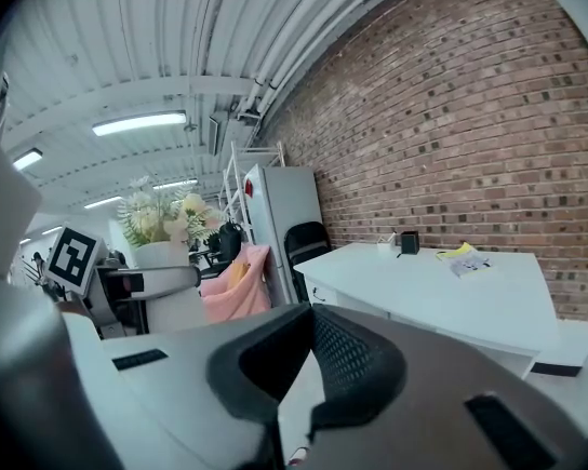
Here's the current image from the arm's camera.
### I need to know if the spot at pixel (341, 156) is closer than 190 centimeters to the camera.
yes

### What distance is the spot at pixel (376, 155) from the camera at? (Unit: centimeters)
93.6 centimeters

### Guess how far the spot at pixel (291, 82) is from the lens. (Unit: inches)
58.3 inches

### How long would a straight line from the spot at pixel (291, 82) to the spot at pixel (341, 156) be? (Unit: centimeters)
124.9 centimeters

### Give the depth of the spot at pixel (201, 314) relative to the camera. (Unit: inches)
7.3 inches

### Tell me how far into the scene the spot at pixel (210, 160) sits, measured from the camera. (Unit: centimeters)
375.7 centimeters

